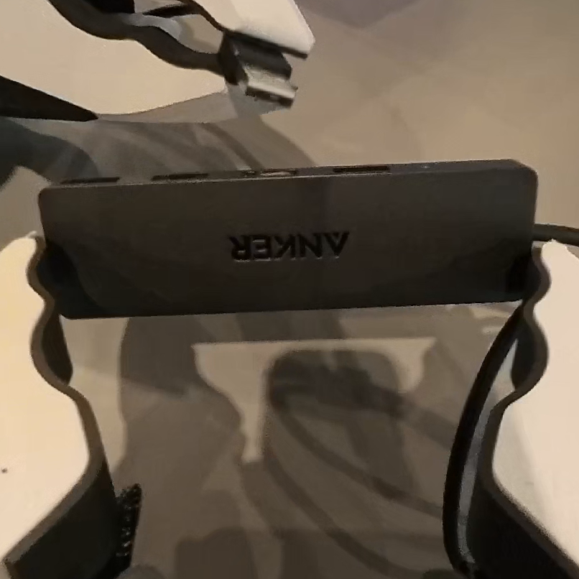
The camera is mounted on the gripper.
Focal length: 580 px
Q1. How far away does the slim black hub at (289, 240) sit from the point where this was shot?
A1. 13 centimeters

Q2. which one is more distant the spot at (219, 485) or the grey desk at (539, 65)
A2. the grey desk at (539, 65)

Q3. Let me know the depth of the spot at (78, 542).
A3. 7 centimeters

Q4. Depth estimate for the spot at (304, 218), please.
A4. 12 centimeters

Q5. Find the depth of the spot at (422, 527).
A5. 19 centimeters

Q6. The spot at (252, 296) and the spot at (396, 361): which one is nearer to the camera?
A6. the spot at (252, 296)

